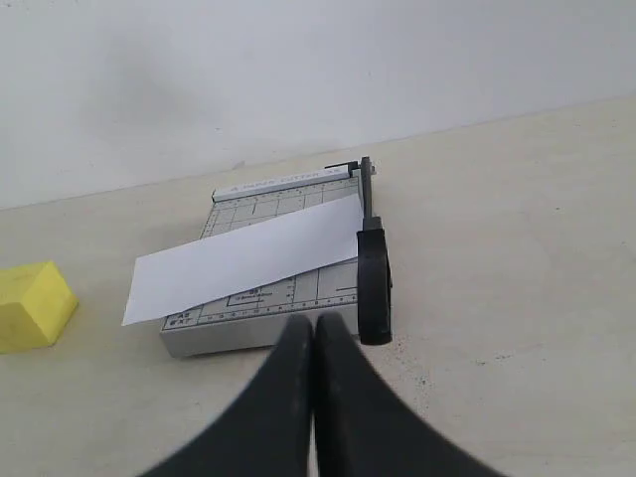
the yellow cube at pixel (x=33, y=303) sideways distance from gripper = 26cm left.
approach-axis distance from the gripper tips to the yellow cube at pixel (x=33, y=303) = 31cm.
